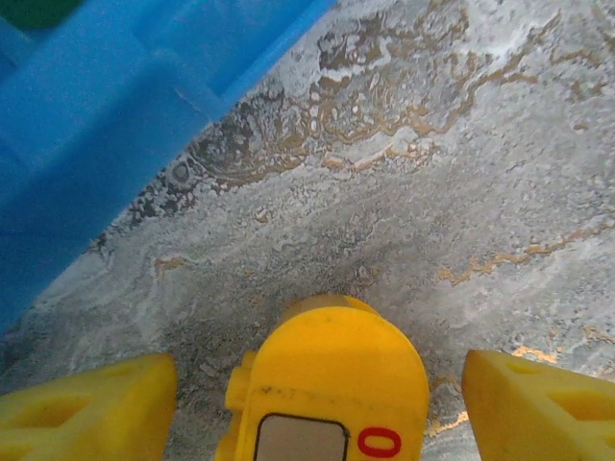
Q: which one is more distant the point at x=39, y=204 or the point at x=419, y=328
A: point at x=419, y=328
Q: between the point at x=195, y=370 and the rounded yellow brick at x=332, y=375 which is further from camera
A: point at x=195, y=370
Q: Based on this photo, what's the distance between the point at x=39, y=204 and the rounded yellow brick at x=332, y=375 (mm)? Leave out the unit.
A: 63
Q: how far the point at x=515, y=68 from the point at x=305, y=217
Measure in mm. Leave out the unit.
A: 81
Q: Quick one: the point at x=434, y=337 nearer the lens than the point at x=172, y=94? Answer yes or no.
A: no
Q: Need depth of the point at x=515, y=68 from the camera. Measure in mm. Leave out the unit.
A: 117
